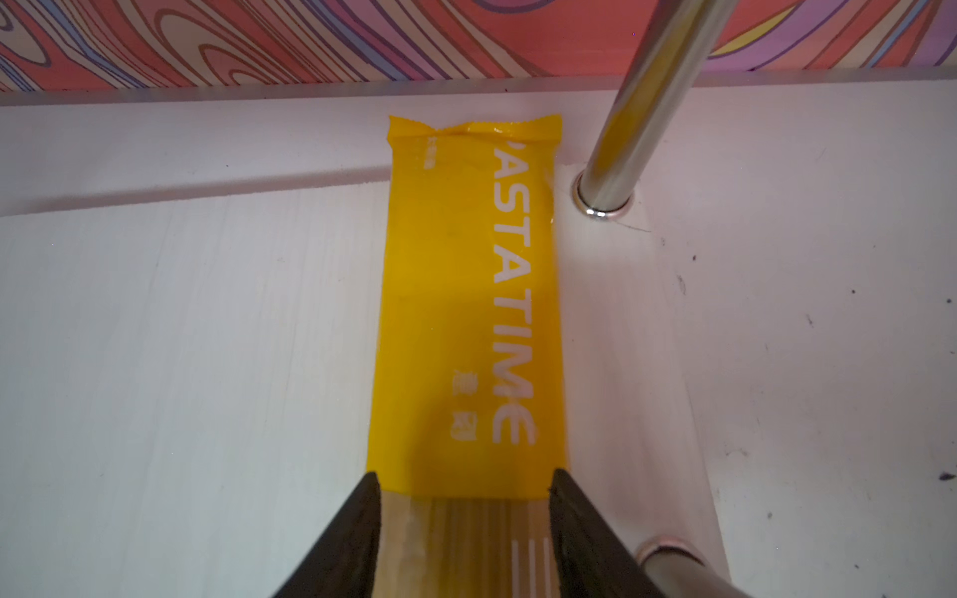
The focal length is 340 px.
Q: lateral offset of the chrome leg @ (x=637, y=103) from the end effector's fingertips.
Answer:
66 mm to the right
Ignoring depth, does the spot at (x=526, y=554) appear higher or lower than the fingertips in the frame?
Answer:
lower
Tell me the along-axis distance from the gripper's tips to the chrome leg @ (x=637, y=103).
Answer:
around 85 mm
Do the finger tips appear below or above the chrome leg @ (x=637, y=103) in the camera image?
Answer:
below
